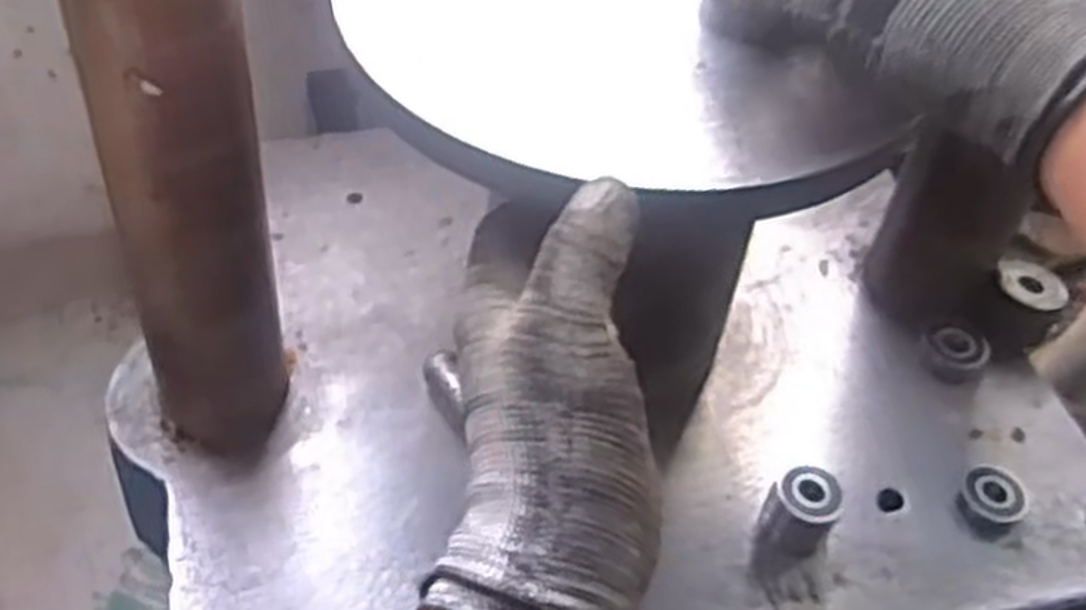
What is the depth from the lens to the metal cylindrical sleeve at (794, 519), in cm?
50.7
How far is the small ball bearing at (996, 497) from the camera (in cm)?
53.0
